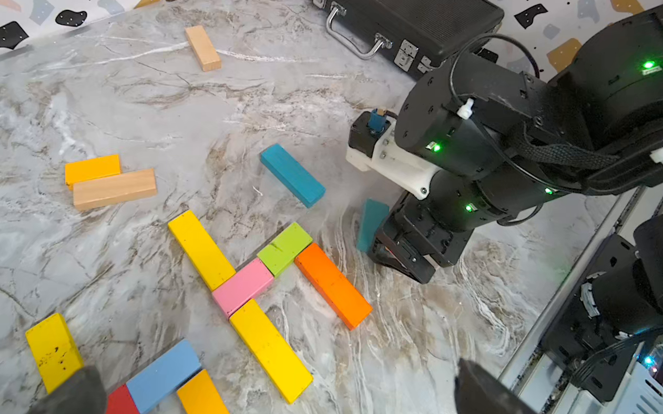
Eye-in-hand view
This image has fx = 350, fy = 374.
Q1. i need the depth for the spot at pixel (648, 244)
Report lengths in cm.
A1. ~38.5 cm.

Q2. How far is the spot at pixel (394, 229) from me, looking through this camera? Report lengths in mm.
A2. ~351 mm.

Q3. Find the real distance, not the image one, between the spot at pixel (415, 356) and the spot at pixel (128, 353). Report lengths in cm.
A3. ~28.0 cm.

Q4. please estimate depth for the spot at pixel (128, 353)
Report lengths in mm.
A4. ~316 mm.

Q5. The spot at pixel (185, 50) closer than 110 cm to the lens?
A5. Yes.

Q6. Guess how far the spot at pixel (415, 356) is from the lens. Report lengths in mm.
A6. ~384 mm.

